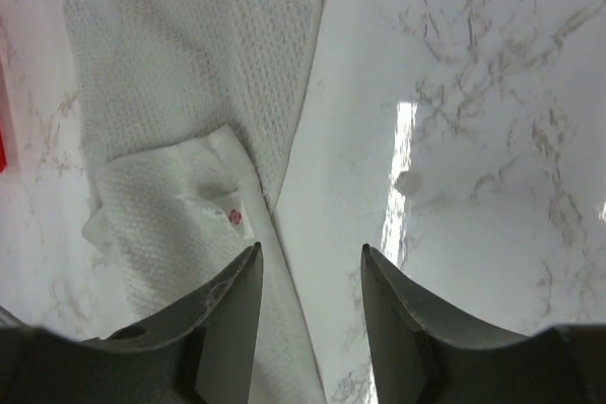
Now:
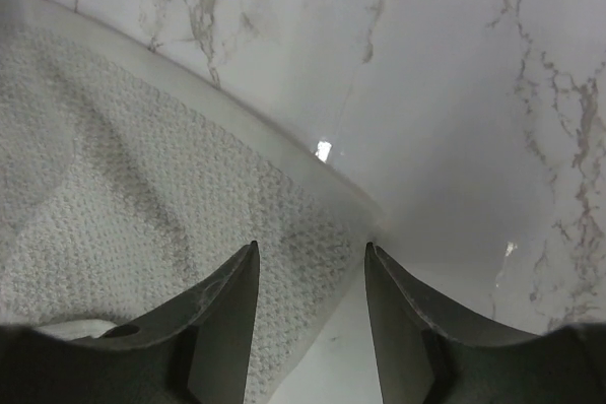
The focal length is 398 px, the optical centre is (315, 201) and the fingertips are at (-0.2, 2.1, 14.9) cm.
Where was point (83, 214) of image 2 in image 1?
[138, 64]
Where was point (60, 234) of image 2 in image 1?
[128, 87]
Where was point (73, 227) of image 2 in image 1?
[135, 78]
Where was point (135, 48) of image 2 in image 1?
out of view
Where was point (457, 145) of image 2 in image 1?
out of view
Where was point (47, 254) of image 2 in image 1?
[123, 104]
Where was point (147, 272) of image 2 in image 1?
[186, 91]
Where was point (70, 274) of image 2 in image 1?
[141, 115]
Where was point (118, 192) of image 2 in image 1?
[153, 33]
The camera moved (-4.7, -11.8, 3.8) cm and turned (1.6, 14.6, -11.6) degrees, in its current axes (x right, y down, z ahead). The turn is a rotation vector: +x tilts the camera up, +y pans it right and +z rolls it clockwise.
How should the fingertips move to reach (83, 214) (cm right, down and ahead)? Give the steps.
Same point in image 1: (138, 64)
Lens distortion: small
Corrected for the turn = (138, 64) rotated by (-1.6, -14.6, 11.6) degrees = (39, 8)
Parallax in y = 8 − 214 = -206 px
Pixels from centre = 8 − 201 = -193 px
Depth = (focal length × move down − pixels from centre × move ahead) ÷ parallax = (398 × (-11.8) − (-193) × 3.8) ÷ (-206) = (-4696.4 − (-733.4)) ÷ (-206) = -3963 ÷ (-206) = 19.2 cm
Right of the camera ≈ -11.3 cm
Down from the camera ≈ 0.7 cm
From the fingertips = (right, down, depth) − fingertips = (-11.3, 0.7, 19.2) − (-0.2, 2.1, 14.9) = (-11.1, -1.4, 4.3) cm
Is that point where the fingertips would close? no
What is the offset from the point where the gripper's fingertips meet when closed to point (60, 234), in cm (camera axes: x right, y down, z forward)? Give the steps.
Same point in image 1: (128, 87)
Lens distortion: small
Corrected for the turn = (128, 87) rotated by (-1.6, -14.6, 11.6) degrees = (20, 29)
Parallax in y = 29 − 234 = -205 px
Pixels from centre = 29 − 201 = -172 px
Depth = (focal length × move down − pixels from centre × move ahead) ÷ parallax = (398 × (-11.8) − (-172) × 3.8) ÷ (-205) = (-4696.4 − (-653.6)) ÷ (-205) = -4042.8 ÷ (-205) = 19.7 cm
Right of the camera ≈ -12.8 cm
Down from the camera ≈ 1.7 cm
From the fingertips = (right, down, depth) − fingertips = (-12.8, 1.7, 19.7) − (-0.2, 2.1, 14.9) = (-12.6, -0.4, 4.8) cm
Is that point where the fingertips would close? no
